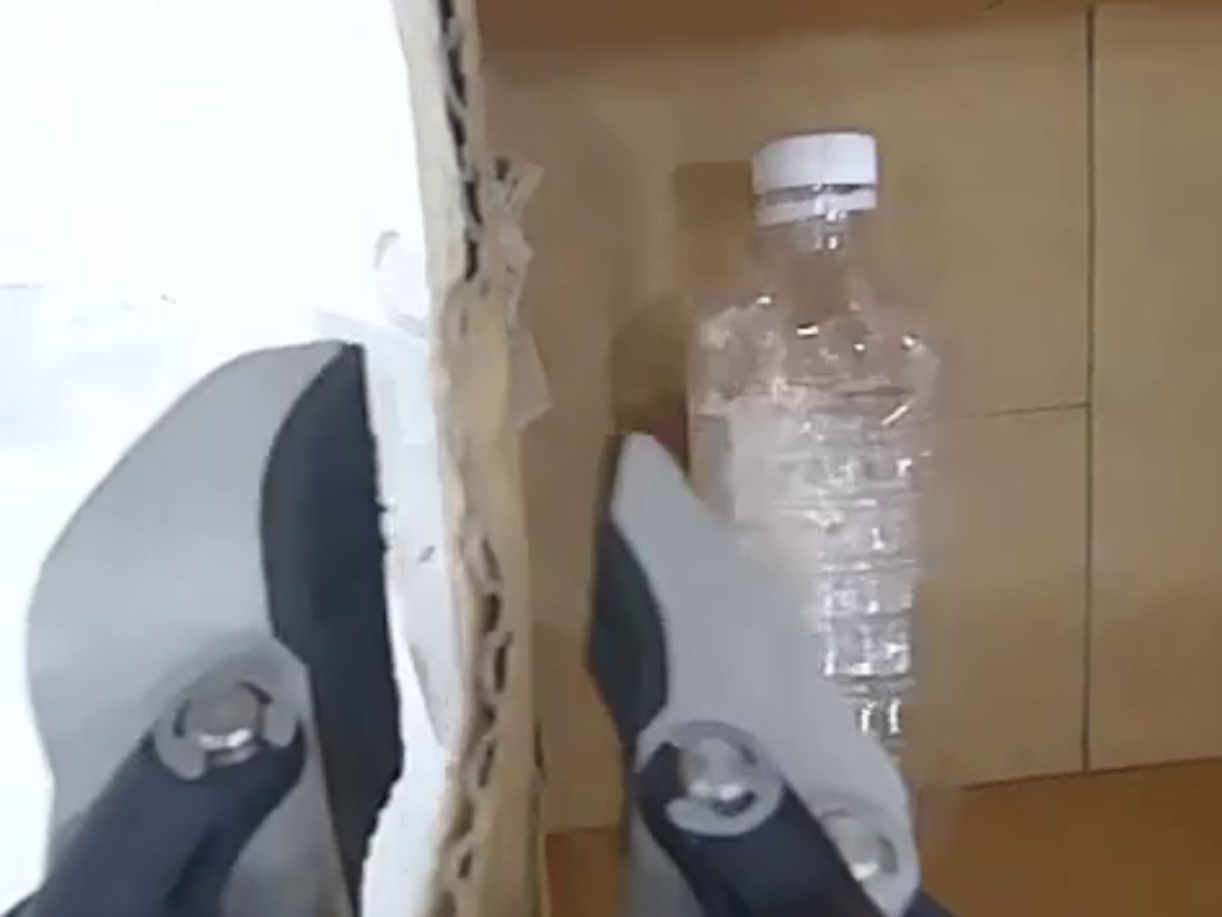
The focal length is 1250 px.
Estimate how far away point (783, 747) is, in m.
0.096
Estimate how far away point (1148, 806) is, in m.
0.345
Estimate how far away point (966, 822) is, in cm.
34.8
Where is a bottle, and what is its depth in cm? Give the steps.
Position in the image: (822, 439)
Opposite edges: (691, 433), (929, 450)
Apparent size = sqrt((929 - 691)^2 + (450 - 433)^2) = 239 px
True size: about 6.3 cm
Distance from the camera = focal length * true size / apparent size = 1250 * 6.3 / 239 = 32.9 cm
